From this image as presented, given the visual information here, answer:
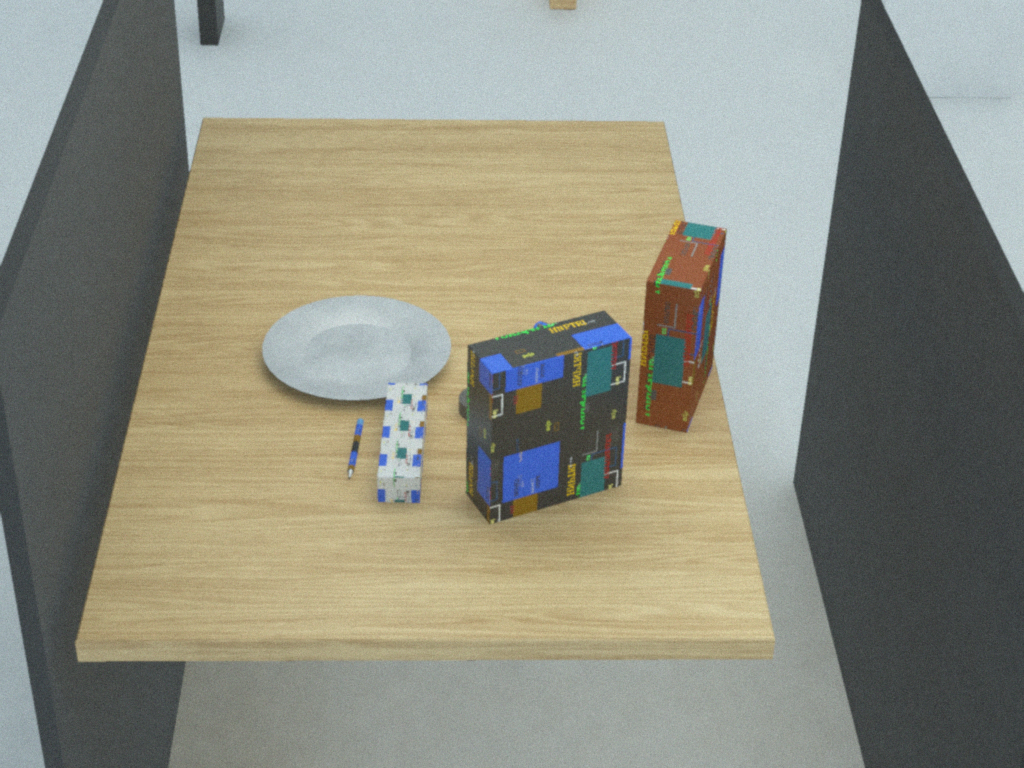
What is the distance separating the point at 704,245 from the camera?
6.951ft

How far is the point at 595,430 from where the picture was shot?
200.0cm

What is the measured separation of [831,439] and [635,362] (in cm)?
75.5

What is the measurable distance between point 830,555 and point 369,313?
0.987 meters

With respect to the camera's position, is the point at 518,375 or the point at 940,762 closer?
the point at 518,375

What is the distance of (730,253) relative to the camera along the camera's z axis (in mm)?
3897

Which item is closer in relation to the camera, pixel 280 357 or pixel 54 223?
pixel 54 223

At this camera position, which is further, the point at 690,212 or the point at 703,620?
the point at 690,212

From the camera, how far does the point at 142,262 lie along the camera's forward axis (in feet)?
7.930

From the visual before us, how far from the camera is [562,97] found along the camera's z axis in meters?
4.496

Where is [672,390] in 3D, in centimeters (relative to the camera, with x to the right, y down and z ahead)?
(18.7, 0.8, 212.4)

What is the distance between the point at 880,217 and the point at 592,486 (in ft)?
2.589

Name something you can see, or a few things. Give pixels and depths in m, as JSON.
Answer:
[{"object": "pen", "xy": [355, 447], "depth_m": 2.100}, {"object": "box", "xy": [402, 443], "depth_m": 2.061}]

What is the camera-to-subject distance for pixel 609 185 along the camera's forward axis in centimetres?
264.6

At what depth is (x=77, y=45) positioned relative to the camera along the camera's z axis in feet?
15.345

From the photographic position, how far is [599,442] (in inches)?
79.24

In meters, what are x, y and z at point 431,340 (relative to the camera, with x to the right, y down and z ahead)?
(-0.101, -0.054, 2.280)

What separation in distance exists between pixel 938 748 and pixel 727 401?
4.069ft
